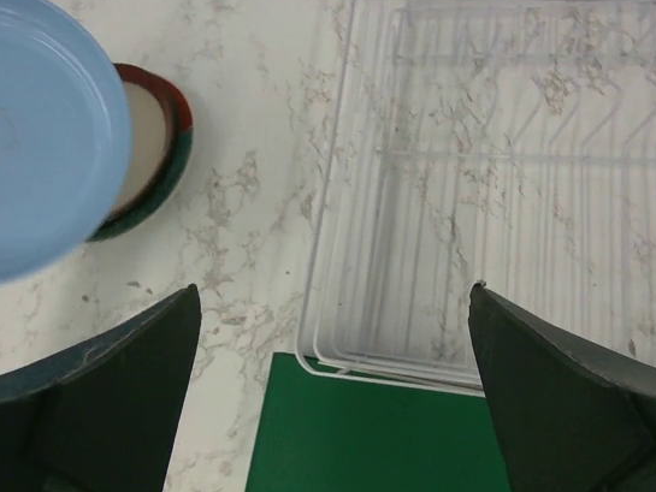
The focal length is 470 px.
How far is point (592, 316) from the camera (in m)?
0.397
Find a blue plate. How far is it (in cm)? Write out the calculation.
Position in the image: (43, 113)
Edge pixels: (43, 0), (43, 264)
Apparent span = 264 - 0 = 264 px
Actual span ~ 18.1 cm
Distance = focal length * actual span / apparent span = 470 * 18.1 / 264 = 32.2 cm
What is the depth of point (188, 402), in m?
0.455
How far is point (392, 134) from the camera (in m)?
0.489
